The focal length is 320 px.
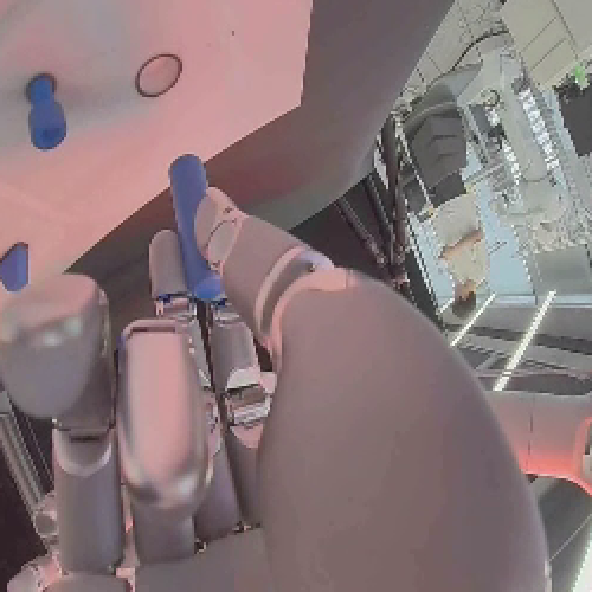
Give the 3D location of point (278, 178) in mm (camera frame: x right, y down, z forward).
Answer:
(-20, -109, 362)

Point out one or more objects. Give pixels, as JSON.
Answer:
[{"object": "blue peg", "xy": [188, 221]}]

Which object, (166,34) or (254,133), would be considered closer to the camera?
(166,34)

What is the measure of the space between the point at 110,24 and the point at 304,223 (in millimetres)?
604

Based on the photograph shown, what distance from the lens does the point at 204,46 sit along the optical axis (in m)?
0.131

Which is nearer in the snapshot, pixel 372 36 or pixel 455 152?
pixel 372 36

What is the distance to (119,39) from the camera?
0.098 m

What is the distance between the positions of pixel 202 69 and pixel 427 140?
190.0 cm

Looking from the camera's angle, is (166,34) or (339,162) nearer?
(166,34)

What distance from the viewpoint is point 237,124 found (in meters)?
0.211

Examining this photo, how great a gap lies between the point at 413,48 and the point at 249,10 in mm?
182

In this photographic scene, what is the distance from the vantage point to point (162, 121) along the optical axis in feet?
0.517

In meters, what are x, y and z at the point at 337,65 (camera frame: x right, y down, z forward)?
(0.030, -0.138, 0.216)

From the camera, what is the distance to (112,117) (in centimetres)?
13.0

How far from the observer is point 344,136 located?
0.359 metres

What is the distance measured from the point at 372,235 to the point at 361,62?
1.703 ft

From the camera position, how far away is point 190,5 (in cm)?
10.7

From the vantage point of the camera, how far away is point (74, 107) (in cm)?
10.9
